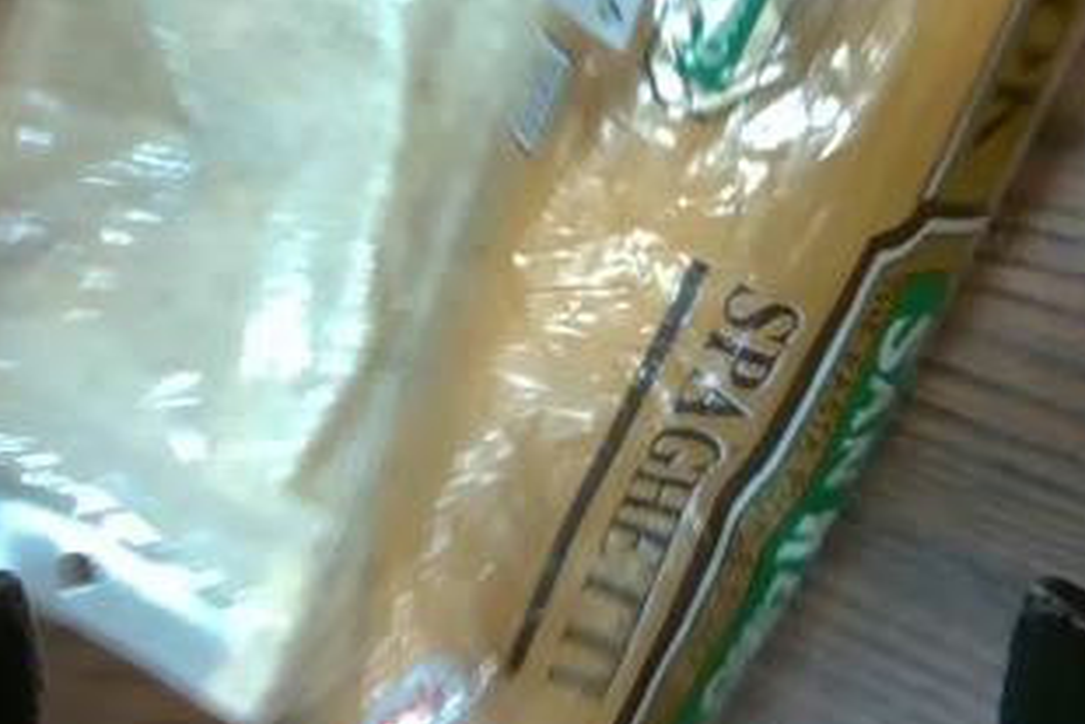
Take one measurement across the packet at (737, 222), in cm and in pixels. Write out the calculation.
Real size ~ 4.9 cm
Edges: (523, 114), (932, 321)
Apparent size = sqrt((932 - 523)**2 + (321 - 114)**2) = 458 px
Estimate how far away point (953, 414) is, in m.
0.157
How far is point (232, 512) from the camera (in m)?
0.211
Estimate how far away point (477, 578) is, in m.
0.131
